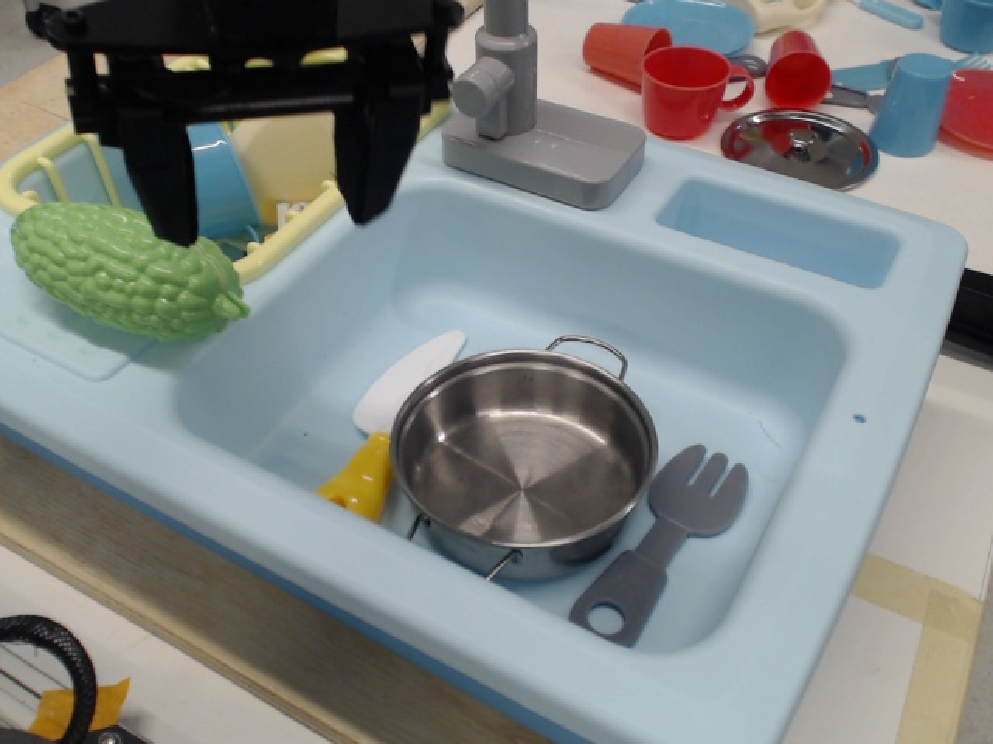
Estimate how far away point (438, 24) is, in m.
0.248
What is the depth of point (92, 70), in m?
0.227
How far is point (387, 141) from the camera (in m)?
0.264
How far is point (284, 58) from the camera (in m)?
0.231
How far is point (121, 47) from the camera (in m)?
0.220
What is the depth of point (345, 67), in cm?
25.8
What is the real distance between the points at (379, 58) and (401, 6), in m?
0.015
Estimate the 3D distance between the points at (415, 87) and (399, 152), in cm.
2.1
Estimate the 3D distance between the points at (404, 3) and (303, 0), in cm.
3.6
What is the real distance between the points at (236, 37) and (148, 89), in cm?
2.7
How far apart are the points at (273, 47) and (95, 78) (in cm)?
4.4
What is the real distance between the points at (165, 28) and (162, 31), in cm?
0.1
